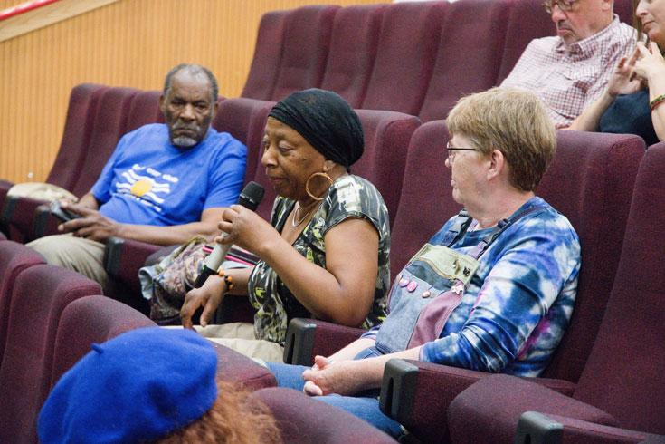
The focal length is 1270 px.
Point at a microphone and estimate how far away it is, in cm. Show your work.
Pixel: (222, 250)
Edge pixels: (197, 287), (258, 184)
Size in pixels = sqrt((258 - 197)**2 + (287 - 184)**2) = 120 px
Physical size ~ 27.5 cm
Depth = focal length * physical size / size in pixels = 1270 * 27.5 / 120 = 291.0 cm
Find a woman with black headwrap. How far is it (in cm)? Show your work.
Pixel: (305, 233)
Edge pixels: (272, 361), (340, 97)
Size in pixels = sqrt((340 - 272)**2 + (361 - 97)**2) = 273 px
Physical size ~ 62.2 cm
Depth = focal length * physical size / size in pixels = 1270 * 62.2 / 273 = 289.4 cm
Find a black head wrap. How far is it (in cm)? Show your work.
Pixel: (324, 123)
Edge pixels: (286, 98), (363, 149)
Size in pixels = sqrt((363 - 286)**2 + (149 - 98)**2) = 92 px
Physical size ~ 21.5 cm
Depth = focal length * physical size / size in pixels = 1270 * 21.5 / 92 = 296.8 cm
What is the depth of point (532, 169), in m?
2.530
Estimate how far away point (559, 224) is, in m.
2.473
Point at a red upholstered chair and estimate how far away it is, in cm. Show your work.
Pixel: (599, 232)
Edge pixels: (422, 436), (642, 142)
Size in pixels = sqrt((642 - 422)**2 + (436 - 142)**2) = 367 px
Physical size ~ 72.5 cm
Depth = focal length * physical size / size in pixels = 1270 * 72.5 / 367 = 250.9 cm
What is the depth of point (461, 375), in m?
2.359
